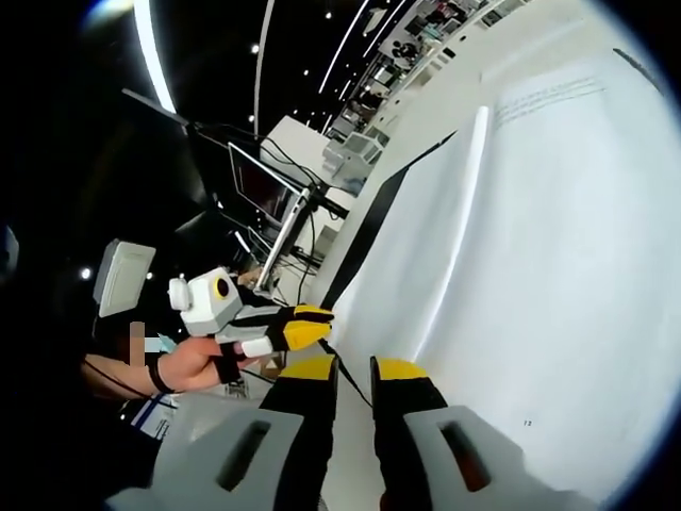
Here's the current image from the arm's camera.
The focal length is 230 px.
Input: Can you tell how far the spot at pixel 294,153 is from the camera?
A: 159.8 inches
B: 329.7 inches
Output: A
Input: the page at pixel 532,244 or the spot at pixel 394,101 nearer to camera
A: the spot at pixel 394,101
B: the page at pixel 532,244
Output: B
Input: Distance of the spot at pixel 451,149 from the lens?
A: 8.6 inches
B: 14.0 inches
Output: A
Input: Can you tell me which is farther away, the spot at pixel 498,293 or the spot at pixel 370,439?
A: the spot at pixel 498,293
B: the spot at pixel 370,439
Output: B
